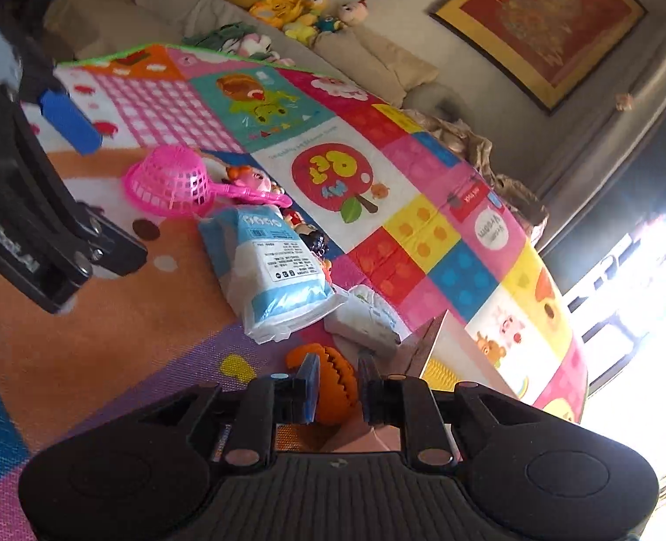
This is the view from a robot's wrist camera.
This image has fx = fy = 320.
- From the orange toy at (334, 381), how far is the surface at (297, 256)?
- Around 9.3 cm
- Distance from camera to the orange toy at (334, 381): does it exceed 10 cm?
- Yes
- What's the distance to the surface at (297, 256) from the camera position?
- Around 23.5 cm
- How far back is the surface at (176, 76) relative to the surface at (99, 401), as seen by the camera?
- Around 32.2 cm
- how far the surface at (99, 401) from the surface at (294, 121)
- Around 51.0 cm
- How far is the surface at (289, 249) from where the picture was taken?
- Around 23.4 cm
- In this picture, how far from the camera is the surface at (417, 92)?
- Around 112.9 cm
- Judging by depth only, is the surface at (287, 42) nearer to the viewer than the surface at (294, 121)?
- No
